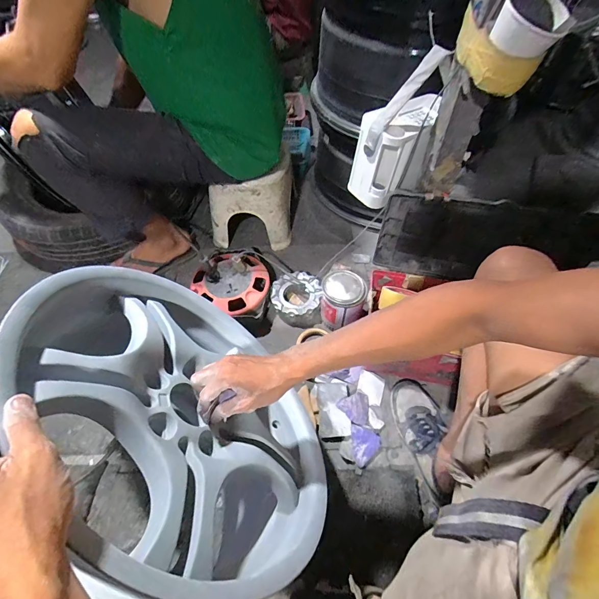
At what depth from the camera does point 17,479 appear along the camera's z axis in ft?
0.712

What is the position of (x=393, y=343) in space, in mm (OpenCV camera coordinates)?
(107, 50, 388)

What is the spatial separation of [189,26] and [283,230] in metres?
0.486

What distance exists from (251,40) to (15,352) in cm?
66.5

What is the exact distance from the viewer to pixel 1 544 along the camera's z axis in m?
0.199

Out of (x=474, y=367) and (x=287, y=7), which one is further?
(x=287, y=7)

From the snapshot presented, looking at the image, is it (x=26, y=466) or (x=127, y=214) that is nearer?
(x=26, y=466)

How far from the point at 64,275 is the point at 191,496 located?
0.956 feet

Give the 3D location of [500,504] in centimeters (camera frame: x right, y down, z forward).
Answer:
(21.4, 21.7, 35.9)

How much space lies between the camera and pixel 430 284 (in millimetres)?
769

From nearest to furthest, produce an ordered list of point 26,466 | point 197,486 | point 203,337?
point 26,466, point 197,486, point 203,337

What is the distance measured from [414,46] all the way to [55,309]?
788mm

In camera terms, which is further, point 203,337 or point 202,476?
point 203,337

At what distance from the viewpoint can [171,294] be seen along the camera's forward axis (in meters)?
0.589

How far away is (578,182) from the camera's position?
1.035 m

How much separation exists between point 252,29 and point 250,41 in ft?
0.067

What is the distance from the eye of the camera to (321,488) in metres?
0.489

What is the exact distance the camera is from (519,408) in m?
0.442

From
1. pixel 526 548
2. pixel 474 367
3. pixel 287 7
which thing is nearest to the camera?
pixel 526 548

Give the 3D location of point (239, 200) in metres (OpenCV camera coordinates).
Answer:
(-0.156, -0.258, 0.883)

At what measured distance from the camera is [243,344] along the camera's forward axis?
2.159 feet

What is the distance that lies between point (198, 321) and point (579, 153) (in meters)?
1.164

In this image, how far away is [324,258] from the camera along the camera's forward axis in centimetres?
100.0
